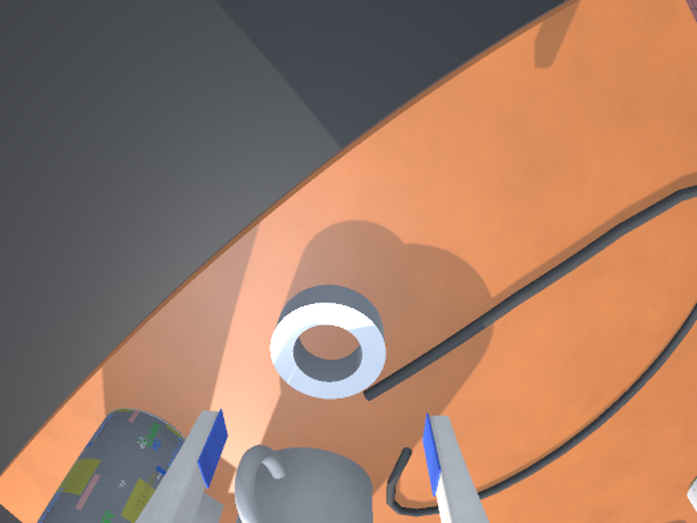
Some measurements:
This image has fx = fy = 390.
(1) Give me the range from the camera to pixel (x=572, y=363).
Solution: 19.9 centimetres.
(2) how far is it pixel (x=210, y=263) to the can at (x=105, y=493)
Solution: 13.6 centimetres.
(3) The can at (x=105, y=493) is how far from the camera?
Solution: 15.2 centimetres.
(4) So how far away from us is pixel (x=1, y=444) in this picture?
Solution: 115.8 centimetres.
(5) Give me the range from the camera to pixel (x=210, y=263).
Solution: 18.3 centimetres.
